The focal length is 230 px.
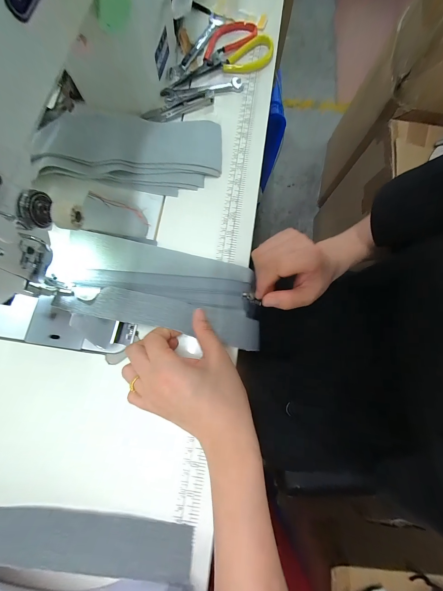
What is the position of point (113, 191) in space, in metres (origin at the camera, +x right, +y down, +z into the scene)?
(-0.138, -0.133, 0.291)

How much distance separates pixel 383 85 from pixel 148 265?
1.136 meters

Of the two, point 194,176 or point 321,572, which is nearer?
point 194,176

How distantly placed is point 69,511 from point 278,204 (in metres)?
1.148

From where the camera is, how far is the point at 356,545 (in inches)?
17.76

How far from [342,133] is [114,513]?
1.375m

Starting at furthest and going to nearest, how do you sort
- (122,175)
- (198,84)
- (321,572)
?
(321,572)
(198,84)
(122,175)

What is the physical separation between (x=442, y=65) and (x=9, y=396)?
1077mm

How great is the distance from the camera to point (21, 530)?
204mm

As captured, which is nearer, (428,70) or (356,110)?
(428,70)

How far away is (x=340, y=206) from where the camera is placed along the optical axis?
980mm

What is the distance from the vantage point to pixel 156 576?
193 mm

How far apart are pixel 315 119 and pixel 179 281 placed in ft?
4.290

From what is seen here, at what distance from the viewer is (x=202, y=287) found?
0.260m

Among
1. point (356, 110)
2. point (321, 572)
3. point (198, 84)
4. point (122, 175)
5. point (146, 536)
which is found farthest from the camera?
point (356, 110)

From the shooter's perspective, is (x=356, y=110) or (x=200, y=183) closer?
(x=200, y=183)

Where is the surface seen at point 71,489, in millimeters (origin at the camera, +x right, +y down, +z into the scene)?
(-153, 197, 230)

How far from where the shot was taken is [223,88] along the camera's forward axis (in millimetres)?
334

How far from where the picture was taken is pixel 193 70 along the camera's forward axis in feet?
1.108

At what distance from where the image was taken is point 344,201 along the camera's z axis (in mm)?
955

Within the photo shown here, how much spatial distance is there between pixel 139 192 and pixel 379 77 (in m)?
1.043

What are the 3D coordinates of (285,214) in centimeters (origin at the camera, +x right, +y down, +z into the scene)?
(31.2, -39.1, 109.6)

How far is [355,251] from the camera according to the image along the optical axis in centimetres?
30.2
